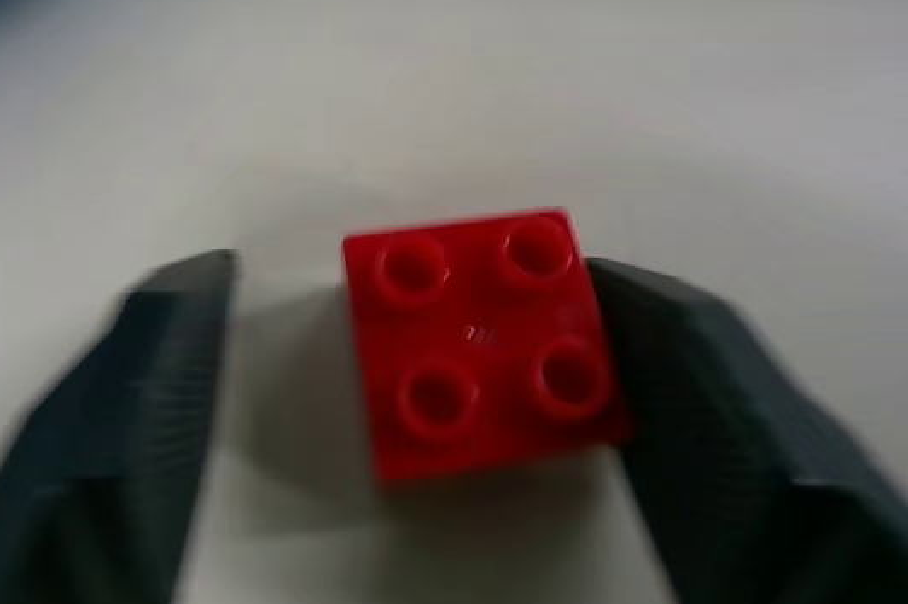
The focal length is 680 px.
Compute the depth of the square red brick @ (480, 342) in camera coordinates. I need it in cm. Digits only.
8.7
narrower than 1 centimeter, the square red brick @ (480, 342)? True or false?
False.
